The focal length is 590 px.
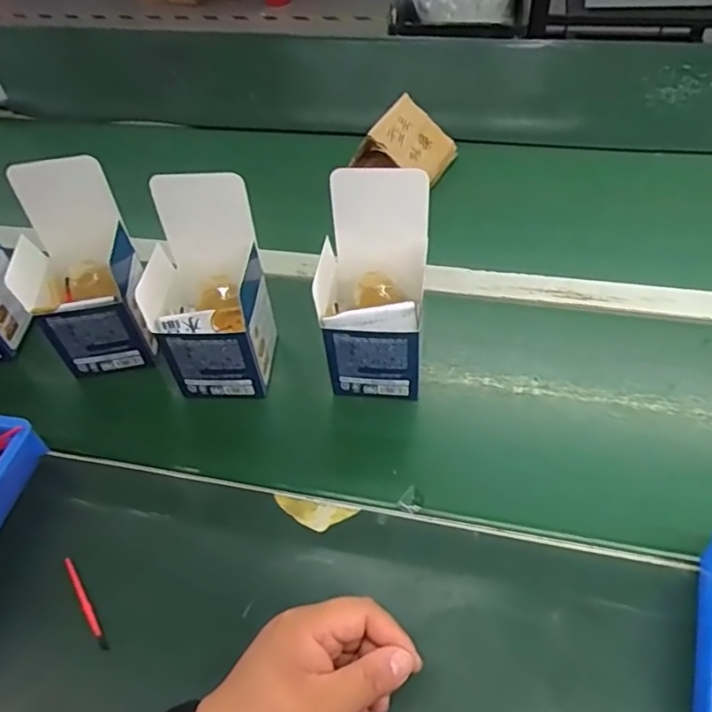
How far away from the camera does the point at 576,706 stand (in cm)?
38.0

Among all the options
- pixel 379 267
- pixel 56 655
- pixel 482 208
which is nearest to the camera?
pixel 56 655

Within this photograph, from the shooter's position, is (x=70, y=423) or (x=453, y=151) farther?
(x=453, y=151)

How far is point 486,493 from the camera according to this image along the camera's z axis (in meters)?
0.56

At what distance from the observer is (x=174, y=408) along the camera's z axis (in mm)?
579

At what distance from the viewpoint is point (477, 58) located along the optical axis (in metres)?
1.00

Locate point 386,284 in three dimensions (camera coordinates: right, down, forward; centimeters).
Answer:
(2.7, -6.3, 52.2)

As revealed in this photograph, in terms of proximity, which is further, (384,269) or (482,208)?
(482,208)

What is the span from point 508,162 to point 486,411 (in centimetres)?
40.5

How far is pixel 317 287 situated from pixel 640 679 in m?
0.36

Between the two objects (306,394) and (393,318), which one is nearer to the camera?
(393,318)

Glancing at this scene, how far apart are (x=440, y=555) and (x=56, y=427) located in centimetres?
41.4

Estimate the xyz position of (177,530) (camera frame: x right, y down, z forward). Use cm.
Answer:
(-14.0, 13.6, 46.4)

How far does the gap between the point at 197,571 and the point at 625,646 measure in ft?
1.00

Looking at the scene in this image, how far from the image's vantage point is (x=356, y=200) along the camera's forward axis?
49.2 centimetres

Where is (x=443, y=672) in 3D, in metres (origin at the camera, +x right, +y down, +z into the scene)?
(0.058, 0.213, 0.399)

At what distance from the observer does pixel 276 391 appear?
1.897 feet

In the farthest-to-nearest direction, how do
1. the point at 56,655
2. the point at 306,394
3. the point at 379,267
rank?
the point at 306,394, the point at 379,267, the point at 56,655

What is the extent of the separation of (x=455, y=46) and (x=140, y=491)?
34.91 inches

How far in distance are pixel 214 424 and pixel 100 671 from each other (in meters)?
0.23

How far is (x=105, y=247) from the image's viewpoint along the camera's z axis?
1.723 ft

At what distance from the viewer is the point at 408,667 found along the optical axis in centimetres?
35.1

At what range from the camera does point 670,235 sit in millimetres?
778
